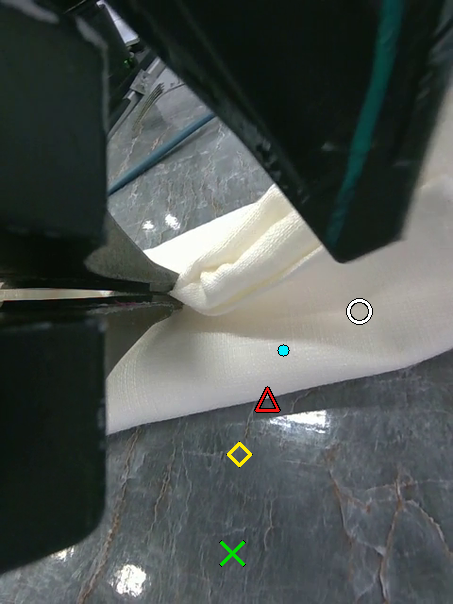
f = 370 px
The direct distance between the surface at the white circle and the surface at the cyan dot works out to 1.1 inches.
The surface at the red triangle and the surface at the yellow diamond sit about 0.8 inches from each other.
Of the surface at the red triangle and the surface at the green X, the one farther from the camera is the surface at the red triangle.
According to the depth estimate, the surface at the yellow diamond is 4.9 inches from the camera.
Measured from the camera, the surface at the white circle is 4.7 inches away.
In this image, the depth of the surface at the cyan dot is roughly 4.8 inches.
